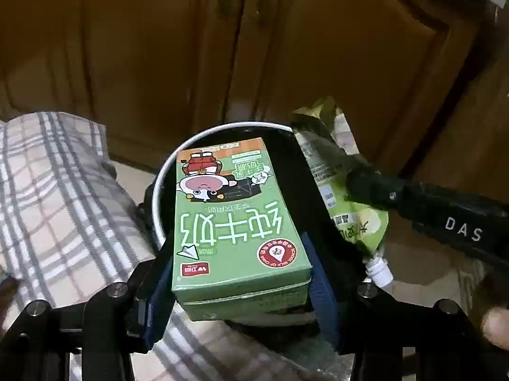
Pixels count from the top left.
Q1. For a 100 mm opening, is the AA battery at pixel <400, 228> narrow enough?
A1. I can't answer that: there isn't an AA battery in the photo.

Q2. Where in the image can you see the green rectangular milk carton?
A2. <235, 216>

